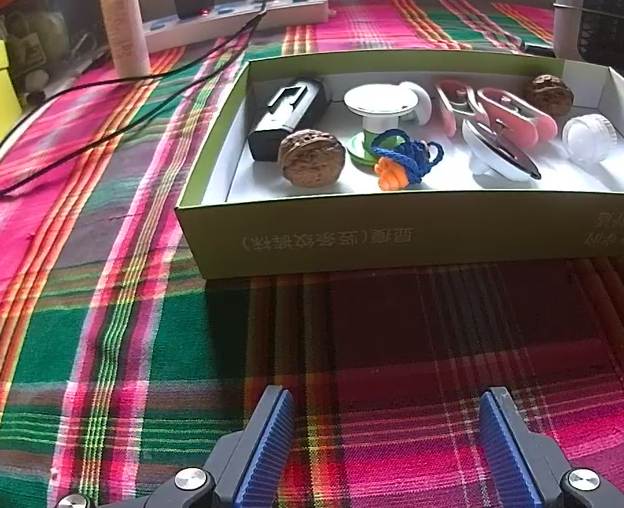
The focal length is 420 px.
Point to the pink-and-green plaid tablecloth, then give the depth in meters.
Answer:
(42, 317), 0.167 meters

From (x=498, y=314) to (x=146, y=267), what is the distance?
0.146 metres

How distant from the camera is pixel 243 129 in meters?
0.232

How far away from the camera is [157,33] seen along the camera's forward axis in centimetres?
41.4

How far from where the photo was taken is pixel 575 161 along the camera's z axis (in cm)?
19.5

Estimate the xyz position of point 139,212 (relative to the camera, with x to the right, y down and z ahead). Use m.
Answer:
(-0.090, -0.022, 0.208)

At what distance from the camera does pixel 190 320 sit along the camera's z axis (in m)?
0.155

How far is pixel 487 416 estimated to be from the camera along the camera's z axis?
3.75 inches

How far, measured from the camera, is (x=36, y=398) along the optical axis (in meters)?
0.138

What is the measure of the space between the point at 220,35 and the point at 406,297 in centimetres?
39.8

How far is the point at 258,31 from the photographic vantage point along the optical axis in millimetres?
410

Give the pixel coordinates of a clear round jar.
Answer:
(589, 137)

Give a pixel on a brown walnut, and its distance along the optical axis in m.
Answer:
[312,157], 0.180 m

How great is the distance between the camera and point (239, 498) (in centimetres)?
7.1

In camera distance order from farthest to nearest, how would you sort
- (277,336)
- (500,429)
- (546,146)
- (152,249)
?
(546,146), (152,249), (277,336), (500,429)

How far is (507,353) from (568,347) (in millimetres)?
24

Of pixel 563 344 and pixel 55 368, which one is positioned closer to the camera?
pixel 563 344

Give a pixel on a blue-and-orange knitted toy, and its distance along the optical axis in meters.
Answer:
[401,161], 0.175 meters

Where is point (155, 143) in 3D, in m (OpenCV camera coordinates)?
(-0.104, -0.072, 0.257)

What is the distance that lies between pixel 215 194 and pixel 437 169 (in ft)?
0.344

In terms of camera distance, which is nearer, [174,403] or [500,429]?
[500,429]
